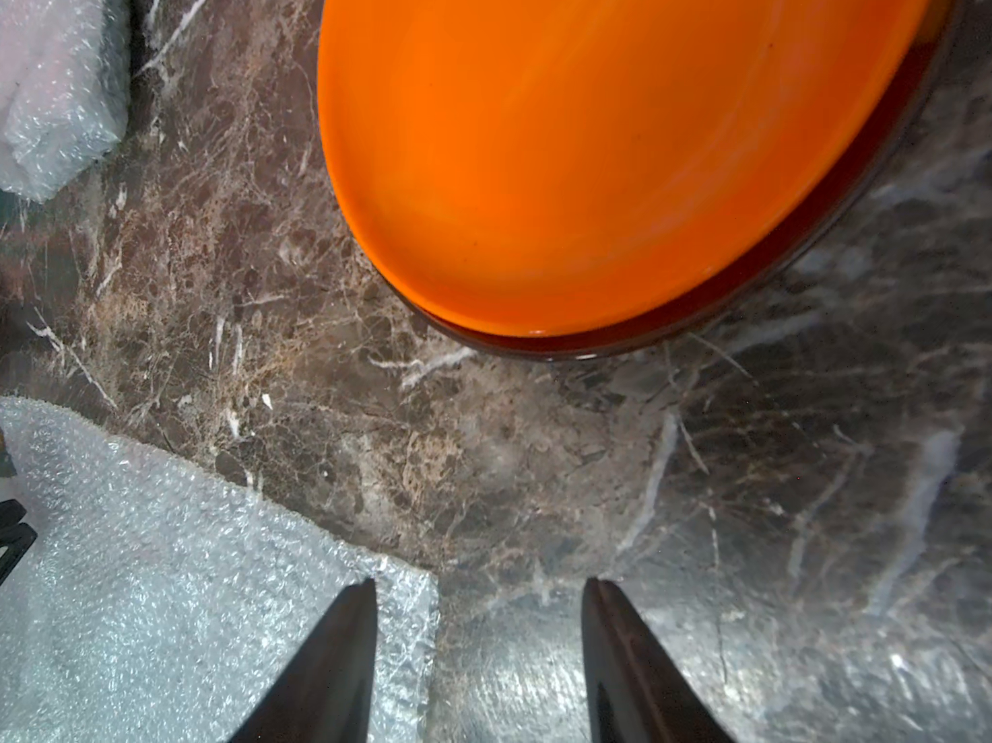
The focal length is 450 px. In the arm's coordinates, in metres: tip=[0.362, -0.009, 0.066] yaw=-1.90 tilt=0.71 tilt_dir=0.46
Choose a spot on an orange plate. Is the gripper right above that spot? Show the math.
Orange plate: pixel (588, 101)
Going straight down, the gripper lands at: (563, 528)
Offset right in the picture: about 0.012 m
Offset up in the picture: about 0.112 m
Picture right, in the arm's axes = (cos(yaw), sin(yaw)) = (cos(-1.90), sin(-1.90)) = (-0.323, -0.946)
Picture up, in the arm's axes = (-sin(yaw), cos(yaw)) = (0.946, -0.323)
Move = offset right * picture right + offset up * picture up = 0.012 * (-0.323, -0.946) + 0.112 * (0.946, -0.323) = (0.102, -0.048) m
Goal = tip + move = (0.362, -0.009) + (0.102, -0.048) = (0.464, -0.057) m
Distance to move = sqrt(0.102^2 + (-0.048)^2) = 0.113 m
Lined up (within 0.02 m)? 0.113 >= 0.02, so no
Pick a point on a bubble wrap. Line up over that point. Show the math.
Bubble wrap: pixel (166, 595)
Going straight down, the gripper lands at: (563, 528)
Offset right in the picture: about -0.251 m
Offset up in the picture: about -0.088 m
Picture right, in the arm's axes = (cos(yaw), sin(yaw)) = (cos(-1.90), sin(-1.90)) = (-0.323, -0.946)
Picture up, in the arm's axes = (-sin(yaw), cos(yaw)) = (0.946, -0.323)
Move = offset right * picture right + offset up * picture up = -0.251 * (-0.323, -0.946) + (-0.088) * (0.946, -0.323) = (-0.002, 0.266) m
Goal = tip + move = (0.362, -0.009) + (-0.002, 0.266) = (0.360, 0.257) m
Distance to move = sqrt((-0.002)^2 + 0.266^2) = 0.266 m
Lined up already (within 0.02 m)? 0.266 >= 0.02, so no
